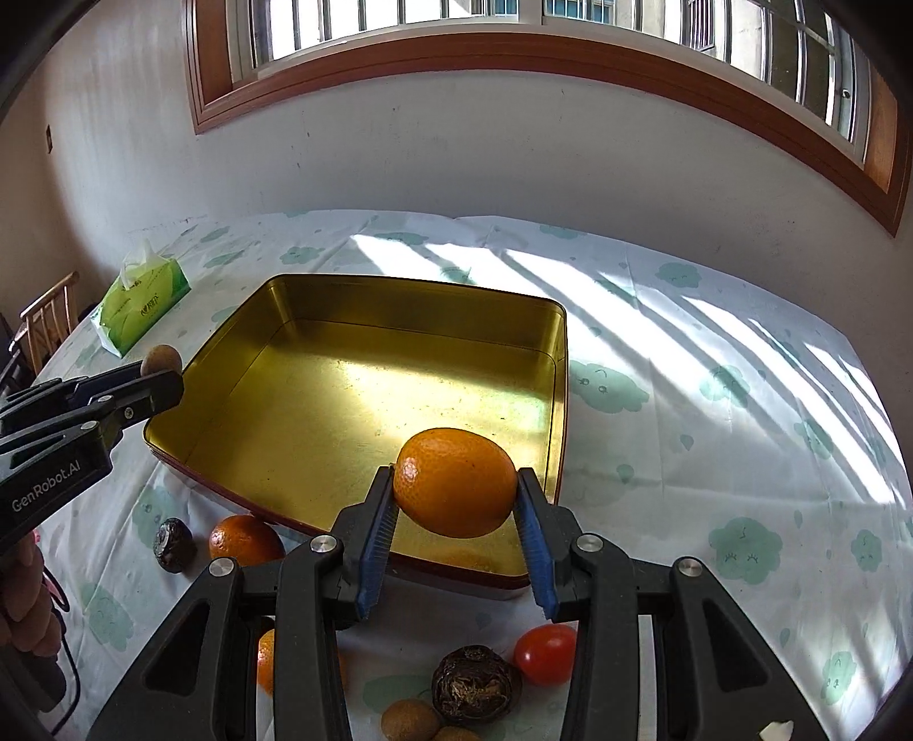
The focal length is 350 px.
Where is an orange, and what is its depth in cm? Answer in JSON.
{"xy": [457, 482], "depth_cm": 9.7}
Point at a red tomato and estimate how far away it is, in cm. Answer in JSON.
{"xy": [545, 653], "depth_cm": 10.9}
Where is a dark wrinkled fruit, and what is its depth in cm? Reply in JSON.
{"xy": [173, 545], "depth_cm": 13.3}
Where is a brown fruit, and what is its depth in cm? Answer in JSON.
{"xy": [161, 358], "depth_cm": 13.0}
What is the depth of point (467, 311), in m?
0.242
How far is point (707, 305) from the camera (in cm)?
30.9
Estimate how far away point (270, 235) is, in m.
0.441
